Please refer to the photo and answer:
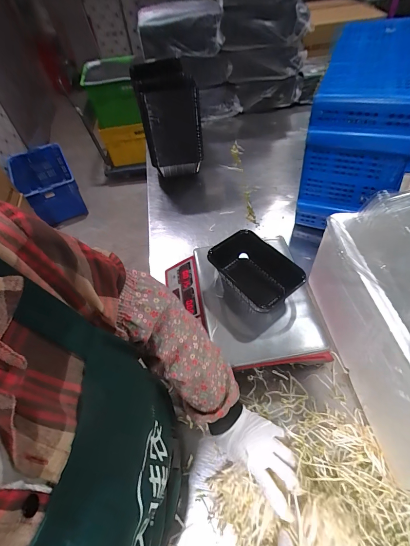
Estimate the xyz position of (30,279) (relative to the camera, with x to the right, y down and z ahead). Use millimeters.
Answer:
(-148, 5, 245)

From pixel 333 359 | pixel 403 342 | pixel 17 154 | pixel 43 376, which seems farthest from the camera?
pixel 17 154

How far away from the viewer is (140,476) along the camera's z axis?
30.4 cm

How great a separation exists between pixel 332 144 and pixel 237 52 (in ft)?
2.685

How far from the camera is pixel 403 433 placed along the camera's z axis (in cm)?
44.3

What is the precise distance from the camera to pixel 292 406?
0.571m

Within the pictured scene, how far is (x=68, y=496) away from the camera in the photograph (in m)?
0.228

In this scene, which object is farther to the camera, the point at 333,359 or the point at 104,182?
the point at 104,182

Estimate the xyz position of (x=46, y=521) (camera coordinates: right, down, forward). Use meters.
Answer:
(-0.115, 0.182, 0.211)

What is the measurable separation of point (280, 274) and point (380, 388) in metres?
0.267

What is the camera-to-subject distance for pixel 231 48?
1188 millimetres

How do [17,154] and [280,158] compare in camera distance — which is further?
[17,154]

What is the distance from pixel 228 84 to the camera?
45.99 inches

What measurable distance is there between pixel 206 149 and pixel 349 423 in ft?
3.305

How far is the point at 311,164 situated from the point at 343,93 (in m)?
0.153

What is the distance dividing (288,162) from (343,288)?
658mm

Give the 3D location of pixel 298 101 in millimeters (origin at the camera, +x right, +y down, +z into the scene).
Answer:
(435, -794, 1340)

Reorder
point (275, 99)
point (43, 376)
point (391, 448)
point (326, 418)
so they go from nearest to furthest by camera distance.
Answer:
point (43, 376)
point (391, 448)
point (326, 418)
point (275, 99)

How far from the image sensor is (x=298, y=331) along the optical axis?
0.570 meters

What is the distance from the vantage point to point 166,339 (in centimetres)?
40.7

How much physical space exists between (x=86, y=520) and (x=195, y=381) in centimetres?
22.7

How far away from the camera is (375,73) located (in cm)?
63.6

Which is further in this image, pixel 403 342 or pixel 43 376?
pixel 403 342
